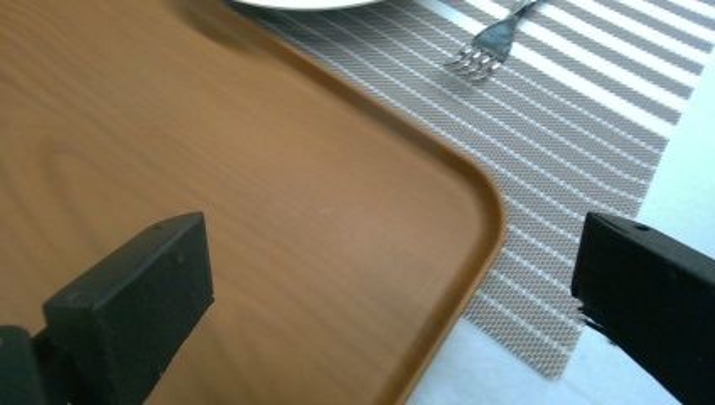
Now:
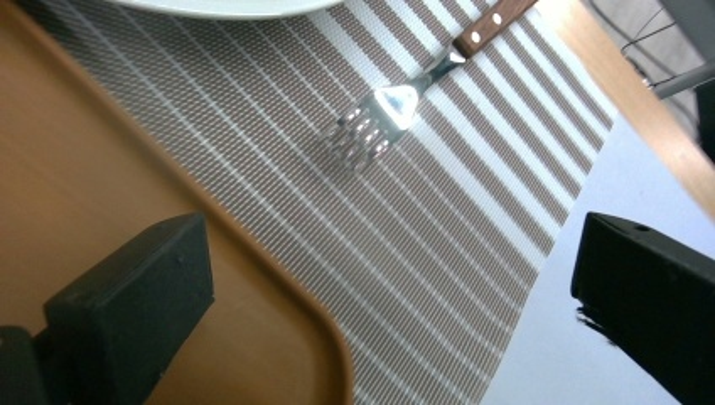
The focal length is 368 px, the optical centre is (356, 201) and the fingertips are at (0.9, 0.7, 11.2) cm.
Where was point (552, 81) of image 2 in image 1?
out of view
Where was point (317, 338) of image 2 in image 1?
[474, 188]
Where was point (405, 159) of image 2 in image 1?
[513, 74]
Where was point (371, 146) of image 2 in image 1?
[484, 70]
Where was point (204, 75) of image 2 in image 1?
[362, 51]
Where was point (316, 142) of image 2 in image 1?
[443, 75]
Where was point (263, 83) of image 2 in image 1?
[400, 48]
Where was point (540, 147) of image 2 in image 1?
[644, 42]
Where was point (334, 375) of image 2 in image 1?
[492, 212]
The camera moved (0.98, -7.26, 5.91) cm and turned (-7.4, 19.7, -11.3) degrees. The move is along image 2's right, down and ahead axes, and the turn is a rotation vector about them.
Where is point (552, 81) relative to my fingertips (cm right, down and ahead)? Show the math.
In image 1: out of view, so can't triangulate
Estimated depth ≈ 22.7 cm
Right of the camera = (x - centre x) * depth / focal length = (552 - 356) * 22.7 / 368 = 12.1 cm
Down from the camera = (y - centre y) * depth / focal length = (81 - 201) * 22.7 / 368 = -7.4 cm
From the fingertips = (right, down, depth) - fingertips = (12.1, -7.4, 22.7) - (0.9, 0.7, 11.2) = (11.2, -8.1, 11.5) cm
Is that point where the fingertips would close? no
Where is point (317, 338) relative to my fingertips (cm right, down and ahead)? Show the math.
In image 1: (474, 188)
Lens distortion: small
Corrected for the turn = (474, 188) rotated by (7.4, -19.7, 11.3) degrees = (350, 152)
Disparity in y = 152 - 338 = -186 px
Pixels from centre = 152 - 201 = -49 px
Depth = (focal length * move down - pixels from centre * move ahead) / disparity = (368 * (-7.26) - (-49) * 5.91) / (-186) = (-2671.68 - (-289.59)) / (-186) = -2382.09 / (-186) = 12.8 cm
Right of the camera = (x - centre x) * depth / focal length = (317 - 356) * 12.8 / 368 = -1.4 cm
Down from the camera = (y - centre y) * depth / focal length = (338 - 201) * 12.8 / 368 = 4.8 cm
From the fingertips = (right, down, depth) - fingertips = (-1.4, 4.8, 12.8) - (0.9, 0.7, 11.2) = (-2.3, 4.1, 1.6) cm
Is that point where the fingertips would close? no
